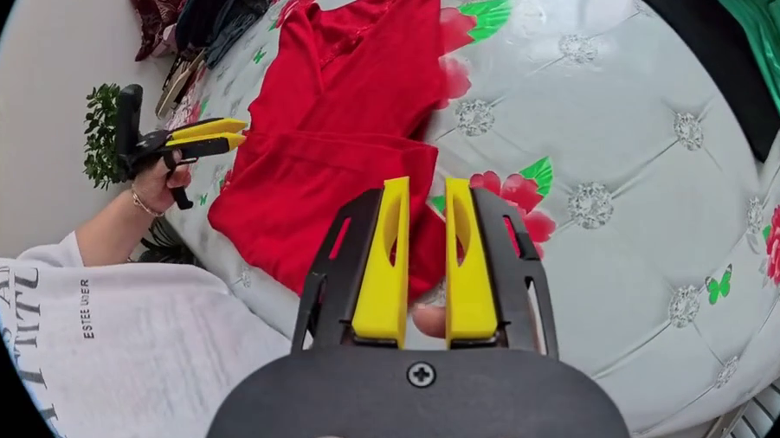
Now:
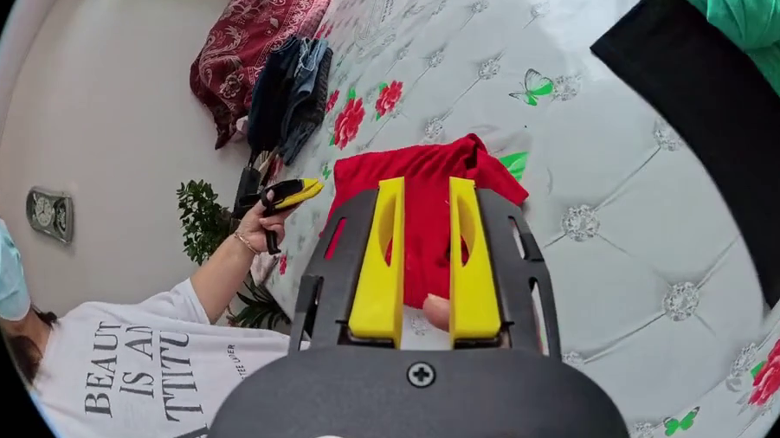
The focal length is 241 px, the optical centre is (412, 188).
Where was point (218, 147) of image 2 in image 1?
[138, 59]
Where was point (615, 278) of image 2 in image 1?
[619, 95]
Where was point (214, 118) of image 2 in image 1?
[142, 26]
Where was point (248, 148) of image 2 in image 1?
[168, 64]
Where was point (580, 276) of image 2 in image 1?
[583, 92]
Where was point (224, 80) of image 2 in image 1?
out of view
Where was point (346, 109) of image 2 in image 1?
out of view
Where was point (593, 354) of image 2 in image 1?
[616, 181]
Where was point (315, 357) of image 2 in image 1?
on the gripper
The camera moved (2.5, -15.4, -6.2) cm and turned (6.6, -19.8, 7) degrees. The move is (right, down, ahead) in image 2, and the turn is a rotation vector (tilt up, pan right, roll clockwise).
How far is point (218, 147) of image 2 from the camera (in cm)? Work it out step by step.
Match in image 1: (138, 59)
Lens distortion: too large to triangulate
Estimated depth ≈ 123.4 cm
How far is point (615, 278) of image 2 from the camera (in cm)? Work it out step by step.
Match in image 1: (619, 95)
Lens distortion: too large to triangulate
Estimated depth ≈ 14.9 cm
